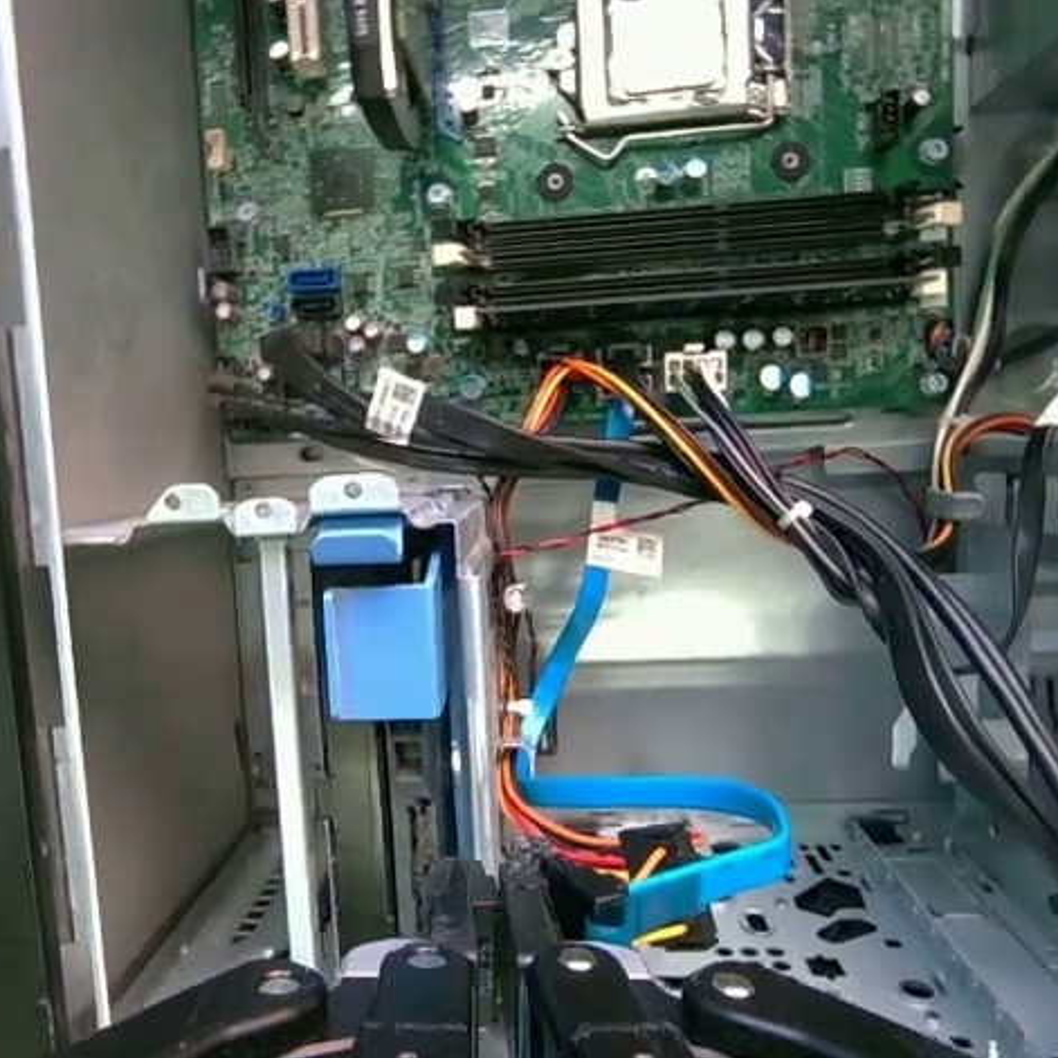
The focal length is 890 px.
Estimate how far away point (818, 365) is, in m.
0.29
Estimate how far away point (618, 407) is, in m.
0.27
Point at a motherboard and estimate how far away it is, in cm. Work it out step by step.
Location: (479, 189)
Edge pixels: (210, 208), (958, 208)
Size in the image = 958 - 210 = 748 px
Real size ≈ 23.8 cm
Depth = focal length · real size / size in the image = 890 · 23.8 / 748 = 28.3 cm
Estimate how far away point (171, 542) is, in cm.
27.9
